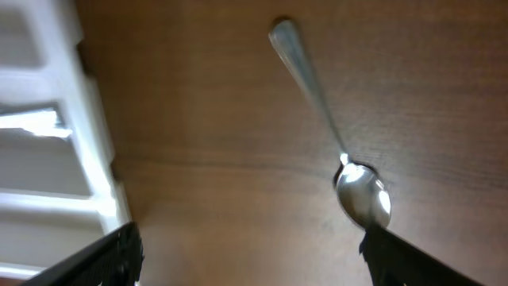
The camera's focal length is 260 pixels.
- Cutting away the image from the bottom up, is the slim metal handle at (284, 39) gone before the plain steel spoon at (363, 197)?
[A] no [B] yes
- [A]
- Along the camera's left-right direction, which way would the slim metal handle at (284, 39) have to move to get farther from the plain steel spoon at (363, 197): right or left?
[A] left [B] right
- [A]
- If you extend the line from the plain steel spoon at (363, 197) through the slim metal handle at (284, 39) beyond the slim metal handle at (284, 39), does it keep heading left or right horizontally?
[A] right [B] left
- [B]
